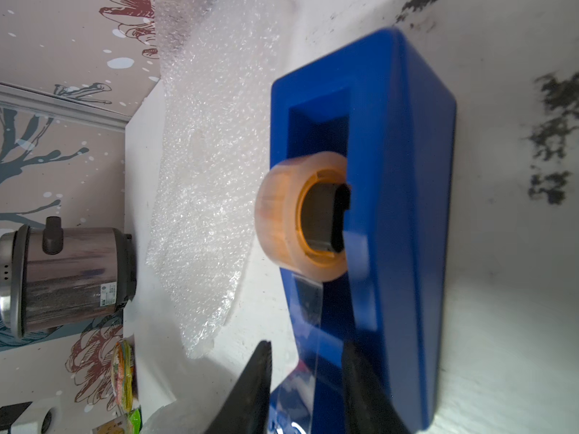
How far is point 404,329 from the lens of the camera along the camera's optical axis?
89mm

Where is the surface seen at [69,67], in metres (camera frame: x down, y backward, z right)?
(-0.285, -0.525, -0.444)

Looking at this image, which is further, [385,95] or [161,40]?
[161,40]

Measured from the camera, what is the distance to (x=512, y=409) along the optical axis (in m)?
0.096

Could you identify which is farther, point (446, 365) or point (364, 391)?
point (446, 365)

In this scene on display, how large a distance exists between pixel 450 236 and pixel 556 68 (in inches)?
2.85

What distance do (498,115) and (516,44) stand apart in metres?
0.027

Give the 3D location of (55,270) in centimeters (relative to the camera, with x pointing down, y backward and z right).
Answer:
(9.3, -49.0, -43.6)

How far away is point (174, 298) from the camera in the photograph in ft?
1.290

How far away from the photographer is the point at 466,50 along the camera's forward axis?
10.8 centimetres

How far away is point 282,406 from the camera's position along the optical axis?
10.4 cm

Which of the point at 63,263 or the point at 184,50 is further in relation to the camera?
the point at 63,263

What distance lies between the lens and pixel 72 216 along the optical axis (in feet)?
2.225

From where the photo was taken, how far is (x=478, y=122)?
0.105 meters

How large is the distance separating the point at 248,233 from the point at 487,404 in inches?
7.88

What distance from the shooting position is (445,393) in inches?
4.49

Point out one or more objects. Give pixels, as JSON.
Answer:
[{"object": "clear tape strip", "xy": [307, 300]}]

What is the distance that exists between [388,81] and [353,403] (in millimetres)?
92
